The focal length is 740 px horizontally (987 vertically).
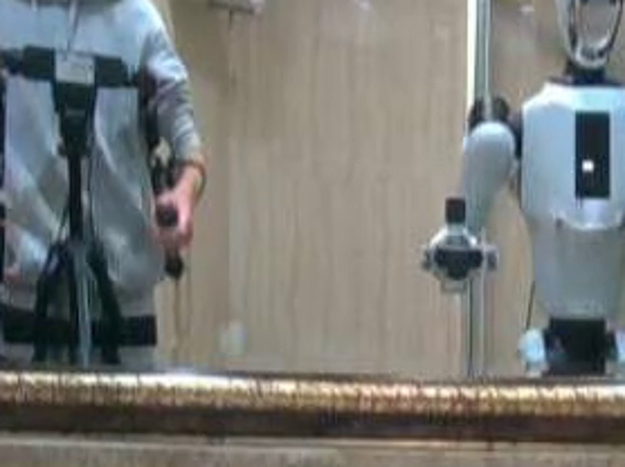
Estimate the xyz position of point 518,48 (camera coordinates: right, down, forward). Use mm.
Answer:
(664, -449, 2271)

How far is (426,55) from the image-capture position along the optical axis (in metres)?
2.297

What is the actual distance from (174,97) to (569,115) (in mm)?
739

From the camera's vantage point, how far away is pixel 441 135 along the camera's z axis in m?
2.261

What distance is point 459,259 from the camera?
104.9 cm

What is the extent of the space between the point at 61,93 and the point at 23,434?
2.365ft

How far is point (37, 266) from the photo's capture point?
1.349m

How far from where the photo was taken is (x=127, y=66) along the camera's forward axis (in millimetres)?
1377

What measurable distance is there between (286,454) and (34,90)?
0.898 m

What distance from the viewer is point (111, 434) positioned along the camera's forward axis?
2.261 ft

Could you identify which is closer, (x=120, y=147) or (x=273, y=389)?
(x=273, y=389)

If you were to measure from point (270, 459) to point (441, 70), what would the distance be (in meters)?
1.769

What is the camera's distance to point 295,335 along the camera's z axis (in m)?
2.272

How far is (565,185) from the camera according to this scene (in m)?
1.135

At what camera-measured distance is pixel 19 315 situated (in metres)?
1.347

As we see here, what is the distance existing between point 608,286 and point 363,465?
651 mm

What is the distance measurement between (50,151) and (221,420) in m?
0.832

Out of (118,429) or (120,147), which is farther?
(120,147)

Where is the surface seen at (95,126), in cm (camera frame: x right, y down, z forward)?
(-36.6, -13.9, 139.3)

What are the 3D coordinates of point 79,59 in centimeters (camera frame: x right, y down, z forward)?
(-37.4, -21.7, 133.4)
